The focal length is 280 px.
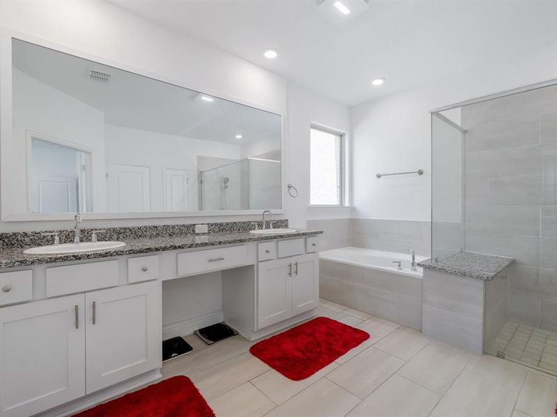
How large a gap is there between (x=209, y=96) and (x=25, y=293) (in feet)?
6.35

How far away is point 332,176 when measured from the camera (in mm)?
3915

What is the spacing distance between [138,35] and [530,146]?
342cm

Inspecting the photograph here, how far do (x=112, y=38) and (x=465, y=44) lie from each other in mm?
2909

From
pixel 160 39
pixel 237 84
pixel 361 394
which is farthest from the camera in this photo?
pixel 237 84

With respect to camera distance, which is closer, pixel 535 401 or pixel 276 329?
pixel 535 401

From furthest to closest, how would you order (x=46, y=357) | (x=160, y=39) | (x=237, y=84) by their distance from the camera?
(x=237, y=84), (x=160, y=39), (x=46, y=357)

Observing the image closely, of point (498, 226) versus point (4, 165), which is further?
point (498, 226)

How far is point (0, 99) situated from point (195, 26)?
142 cm

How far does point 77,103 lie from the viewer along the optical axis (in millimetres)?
1893

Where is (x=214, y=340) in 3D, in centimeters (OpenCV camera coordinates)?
(-52, 107, 227)

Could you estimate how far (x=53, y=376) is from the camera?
139cm

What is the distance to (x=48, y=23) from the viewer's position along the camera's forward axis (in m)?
1.79

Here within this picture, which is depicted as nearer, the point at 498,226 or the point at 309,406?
the point at 309,406

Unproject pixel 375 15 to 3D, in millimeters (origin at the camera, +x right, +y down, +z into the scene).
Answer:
(742, -1474, 2132)

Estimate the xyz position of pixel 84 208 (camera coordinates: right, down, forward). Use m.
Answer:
(-1.30, 0.00, 1.89)

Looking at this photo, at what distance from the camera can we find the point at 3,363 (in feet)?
4.15

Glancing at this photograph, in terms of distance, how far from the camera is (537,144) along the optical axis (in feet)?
8.00

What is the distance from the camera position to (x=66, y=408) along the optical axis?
148 centimetres

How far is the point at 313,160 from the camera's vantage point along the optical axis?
144 inches

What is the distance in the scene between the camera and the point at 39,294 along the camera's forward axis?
1339 millimetres

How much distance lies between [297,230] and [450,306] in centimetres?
140

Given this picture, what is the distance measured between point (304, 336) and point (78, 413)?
1520 mm
